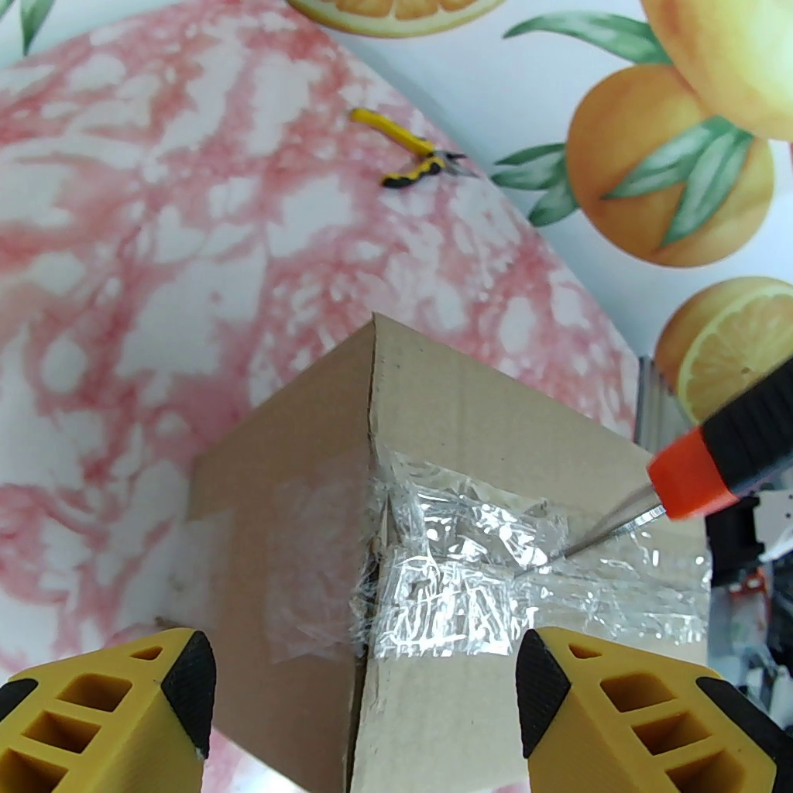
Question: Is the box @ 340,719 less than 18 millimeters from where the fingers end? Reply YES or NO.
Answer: NO.

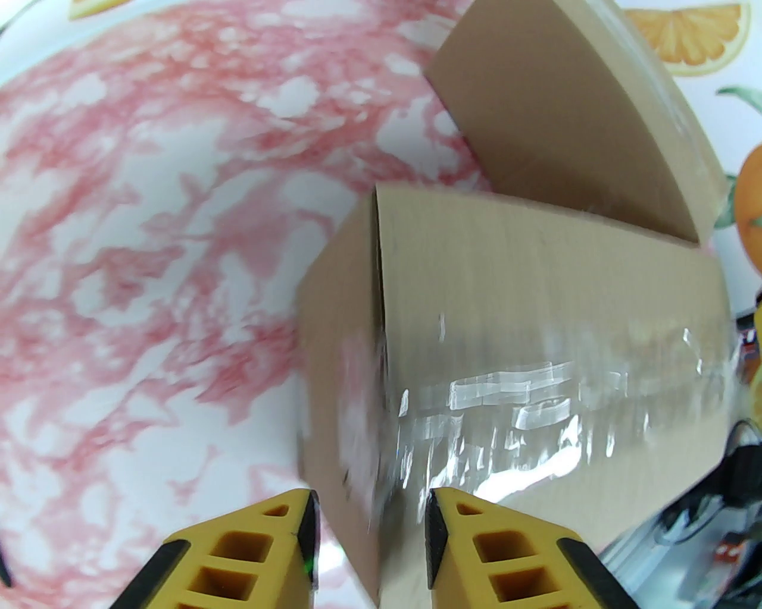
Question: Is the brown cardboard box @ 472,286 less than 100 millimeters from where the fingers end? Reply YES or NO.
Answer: YES.

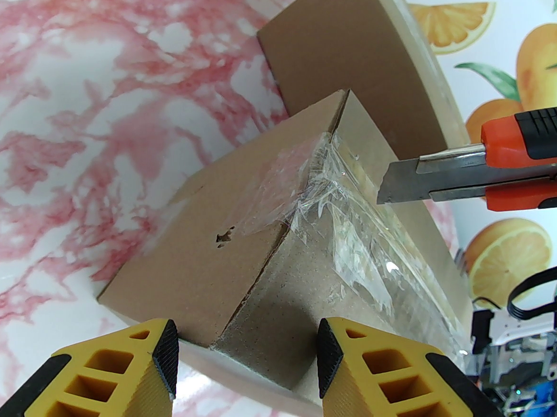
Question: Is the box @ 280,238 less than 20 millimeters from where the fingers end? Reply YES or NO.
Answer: NO.

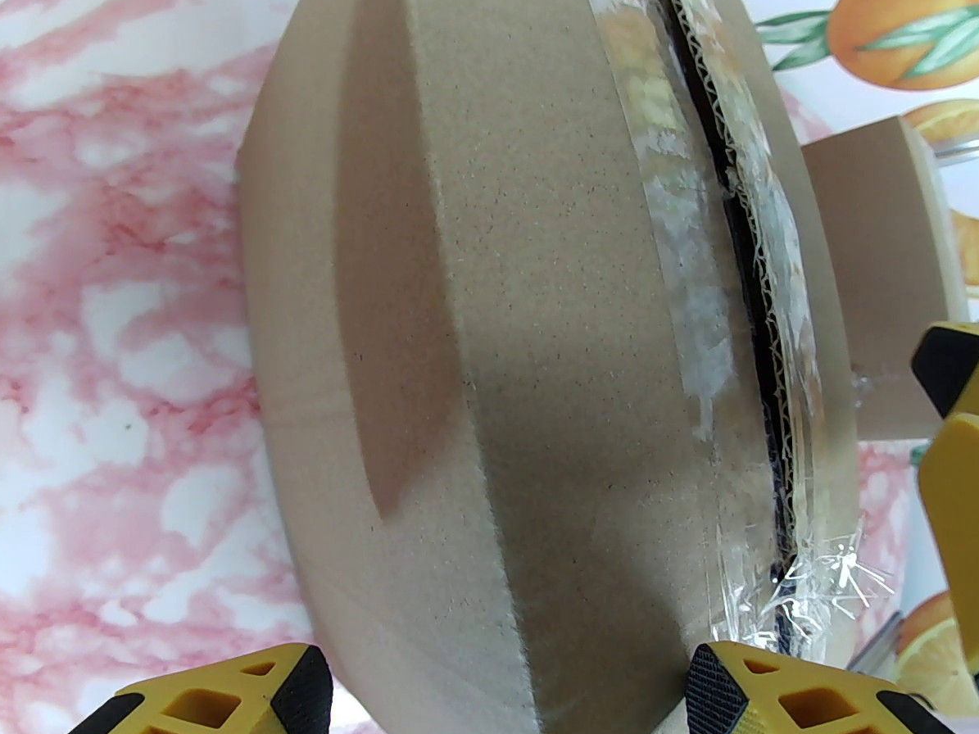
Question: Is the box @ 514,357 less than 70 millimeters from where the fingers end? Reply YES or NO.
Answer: YES.

